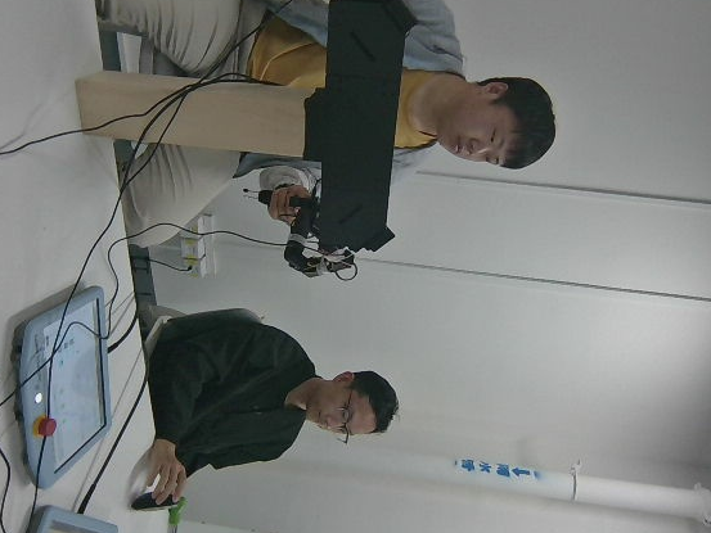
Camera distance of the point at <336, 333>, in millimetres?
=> 2849
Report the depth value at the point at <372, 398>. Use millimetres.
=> 1750
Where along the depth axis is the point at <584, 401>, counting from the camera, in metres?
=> 2.782
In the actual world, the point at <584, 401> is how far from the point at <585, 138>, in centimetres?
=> 124.9
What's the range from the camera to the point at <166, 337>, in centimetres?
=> 177.3
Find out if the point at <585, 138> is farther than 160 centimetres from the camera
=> yep
